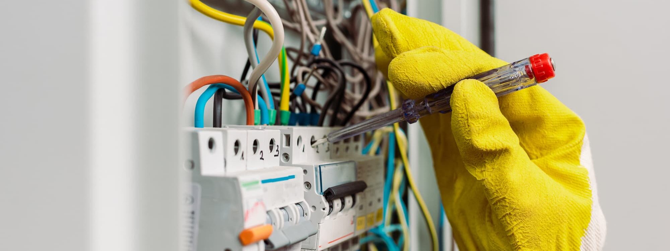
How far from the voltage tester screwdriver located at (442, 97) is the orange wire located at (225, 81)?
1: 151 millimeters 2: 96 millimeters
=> 1
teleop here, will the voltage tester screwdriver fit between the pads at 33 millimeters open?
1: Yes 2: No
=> 1
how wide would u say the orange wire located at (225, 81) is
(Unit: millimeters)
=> 5 millimeters
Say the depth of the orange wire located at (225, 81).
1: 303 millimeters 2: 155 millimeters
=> 1
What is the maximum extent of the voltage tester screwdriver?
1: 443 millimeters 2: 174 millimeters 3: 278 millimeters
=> 2
